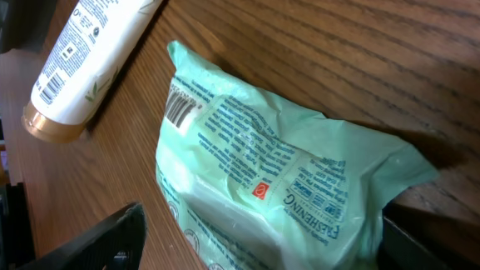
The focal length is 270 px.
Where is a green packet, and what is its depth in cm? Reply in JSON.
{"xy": [282, 177], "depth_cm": 8.8}
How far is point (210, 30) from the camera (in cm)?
16.1
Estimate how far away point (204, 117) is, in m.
0.107
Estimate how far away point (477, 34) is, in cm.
8.4
